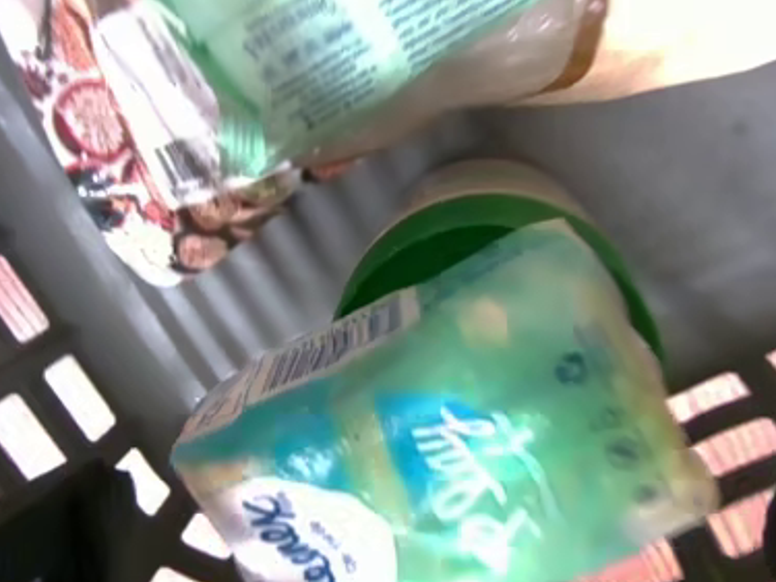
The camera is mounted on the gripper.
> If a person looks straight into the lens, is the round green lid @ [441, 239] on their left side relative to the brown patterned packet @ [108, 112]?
yes
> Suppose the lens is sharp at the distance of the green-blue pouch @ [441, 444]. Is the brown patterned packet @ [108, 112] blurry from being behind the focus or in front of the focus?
behind the focus
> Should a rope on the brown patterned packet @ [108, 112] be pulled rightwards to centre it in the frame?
yes
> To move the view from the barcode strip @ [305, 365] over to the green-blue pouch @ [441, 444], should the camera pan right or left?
right
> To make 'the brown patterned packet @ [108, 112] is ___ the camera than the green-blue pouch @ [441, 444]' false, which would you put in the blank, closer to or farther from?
closer to
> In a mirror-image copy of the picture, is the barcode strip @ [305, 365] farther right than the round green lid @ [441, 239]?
yes
